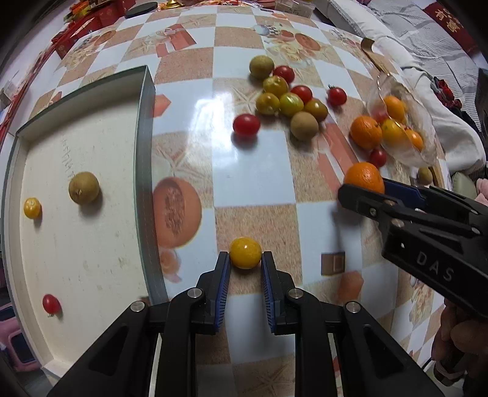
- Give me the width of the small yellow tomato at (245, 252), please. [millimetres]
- 21 mm
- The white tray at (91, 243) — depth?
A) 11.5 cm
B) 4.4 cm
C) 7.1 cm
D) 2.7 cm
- A
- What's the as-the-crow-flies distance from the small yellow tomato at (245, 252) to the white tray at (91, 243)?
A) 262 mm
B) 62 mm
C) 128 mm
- C
